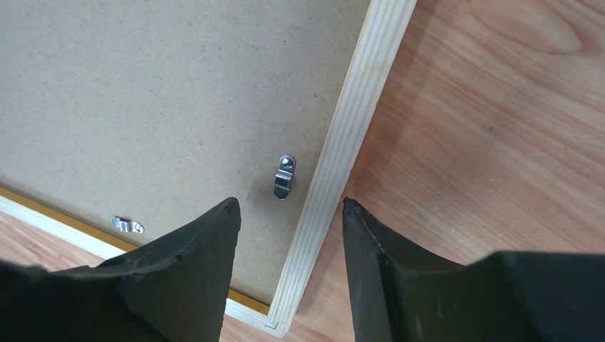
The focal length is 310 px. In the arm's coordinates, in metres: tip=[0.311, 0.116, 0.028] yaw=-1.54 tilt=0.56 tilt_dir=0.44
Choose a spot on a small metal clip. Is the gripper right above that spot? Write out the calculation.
Small metal clip: pixel (284, 174)
Spot straight below the gripper: (294, 195)
Gap right in the picture ≈ -0.004 m
Gap up in the picture ≈ 0.011 m
Picture right, in the arm's axes = (cos(yaw), sin(yaw)) = (cos(-1.54), sin(-1.54)) = (0.031, -1.000)
Picture up, in the arm's axes = (-sin(yaw), cos(yaw)) = (1.000, 0.031)
Move = gap right × picture right + gap up × picture up = -0.004 × (0.031, -1.000) + 0.011 × (1.000, 0.031) = (0.011, 0.004) m
Goal = tip + move = (0.311, 0.116) + (0.011, 0.004) = (0.322, 0.120) m
Distance to move = √(0.011² + 0.004²) = 0.012 m
Lined up (within 0.02 m)? 0.012 < 0.02, so yes
